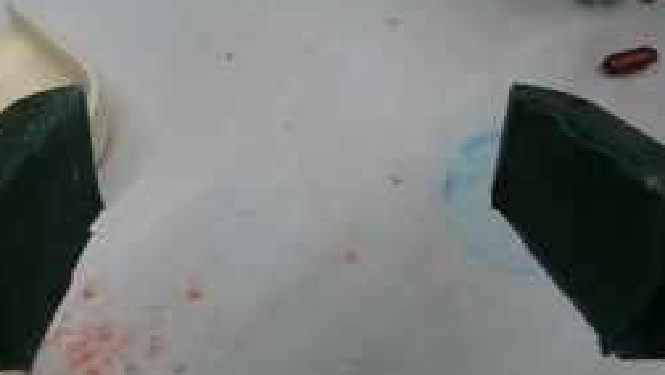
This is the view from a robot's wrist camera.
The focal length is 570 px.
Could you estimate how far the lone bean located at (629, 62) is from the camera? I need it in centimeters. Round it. 19
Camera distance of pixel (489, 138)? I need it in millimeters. 185
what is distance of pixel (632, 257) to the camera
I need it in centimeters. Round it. 8
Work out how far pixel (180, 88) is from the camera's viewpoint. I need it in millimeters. 206
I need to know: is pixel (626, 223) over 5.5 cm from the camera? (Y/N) Y
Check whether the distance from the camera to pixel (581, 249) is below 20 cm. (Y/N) Y
